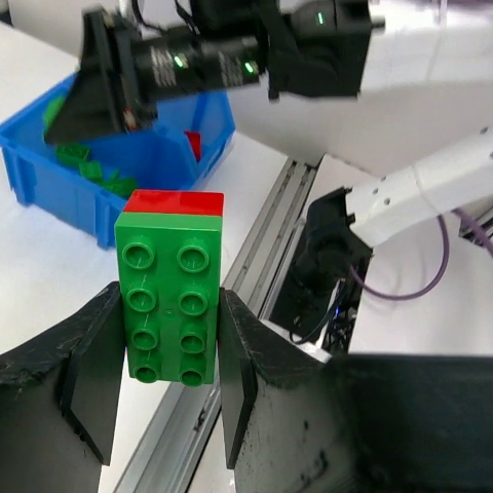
**Question:** Judging by depth from the camera, is the blue bin at 157,156 farther or closer than the joined green-red-green lego at 168,252?
**Answer:** Farther

**Question:** Compared to the joined green-red-green lego at 168,252, which way vertically is the blue bin at 157,156 in the image, down or up?
**Answer:** Up

**Question:** Quick check: is the joined green-red-green lego at 168,252 more than 6 centimeters wide? Answer yes or no.
**Answer:** No

